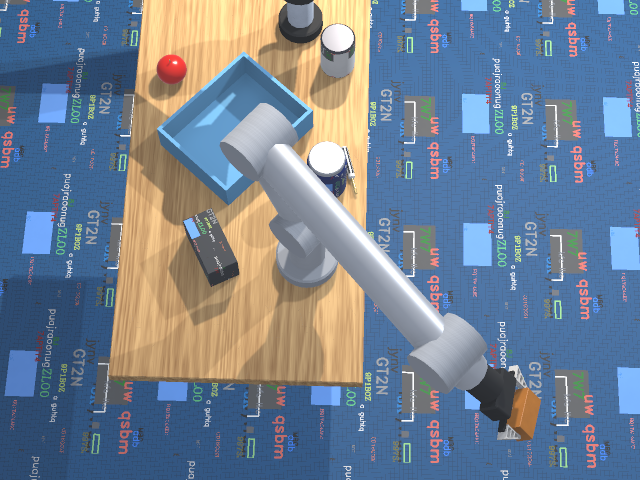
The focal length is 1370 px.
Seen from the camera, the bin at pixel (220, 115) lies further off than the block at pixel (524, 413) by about 1.3 ft.
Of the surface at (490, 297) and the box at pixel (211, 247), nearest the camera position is the box at pixel (211, 247).
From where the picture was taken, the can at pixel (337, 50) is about 9.3 ft away.
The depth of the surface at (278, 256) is 9.0 ft.
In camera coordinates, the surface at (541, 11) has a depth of 13.0 ft.
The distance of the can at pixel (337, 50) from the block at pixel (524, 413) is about 2.8 ft.
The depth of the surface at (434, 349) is 7.7 ft.
